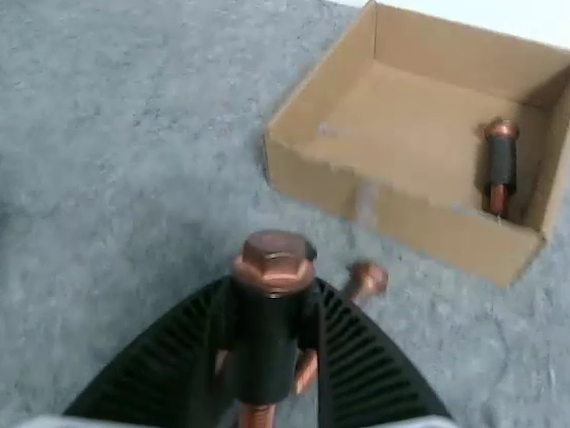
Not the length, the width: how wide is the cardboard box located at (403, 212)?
about 15.0 cm
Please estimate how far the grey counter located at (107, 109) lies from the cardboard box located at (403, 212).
about 23.8 cm
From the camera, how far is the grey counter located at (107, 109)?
about 35.0 cm
